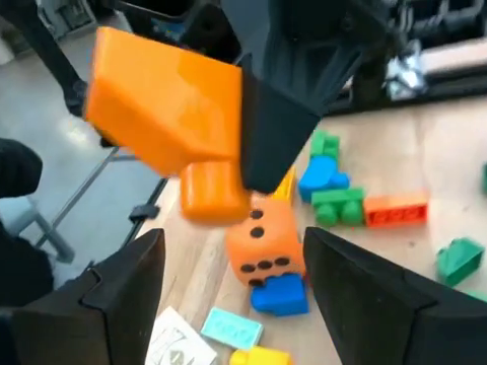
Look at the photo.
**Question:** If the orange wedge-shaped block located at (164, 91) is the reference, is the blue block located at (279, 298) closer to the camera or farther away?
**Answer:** farther

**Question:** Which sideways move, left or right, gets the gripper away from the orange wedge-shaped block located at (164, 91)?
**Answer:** right

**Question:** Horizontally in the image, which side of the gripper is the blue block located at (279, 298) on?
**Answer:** right

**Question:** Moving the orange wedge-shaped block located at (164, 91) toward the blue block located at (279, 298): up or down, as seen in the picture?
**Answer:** down

